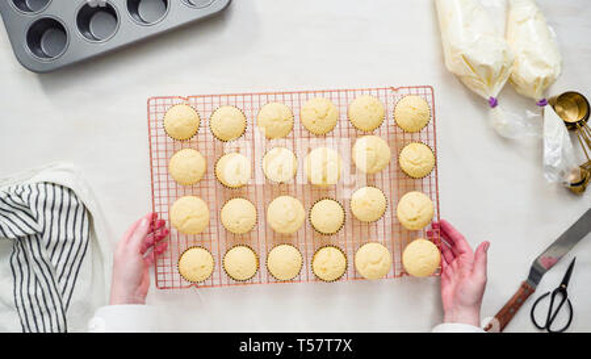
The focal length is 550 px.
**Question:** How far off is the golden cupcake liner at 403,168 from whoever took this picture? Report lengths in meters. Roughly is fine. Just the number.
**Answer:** 0.84

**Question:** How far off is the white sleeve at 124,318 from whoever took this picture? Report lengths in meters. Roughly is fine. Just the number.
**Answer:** 0.81

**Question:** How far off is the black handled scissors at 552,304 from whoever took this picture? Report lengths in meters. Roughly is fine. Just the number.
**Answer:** 0.90

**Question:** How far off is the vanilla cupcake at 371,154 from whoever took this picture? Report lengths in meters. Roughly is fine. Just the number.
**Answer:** 0.81

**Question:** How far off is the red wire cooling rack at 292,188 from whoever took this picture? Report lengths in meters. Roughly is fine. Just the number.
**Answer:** 0.87

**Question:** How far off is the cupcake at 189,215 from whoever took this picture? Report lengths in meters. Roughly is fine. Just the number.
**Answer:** 0.81

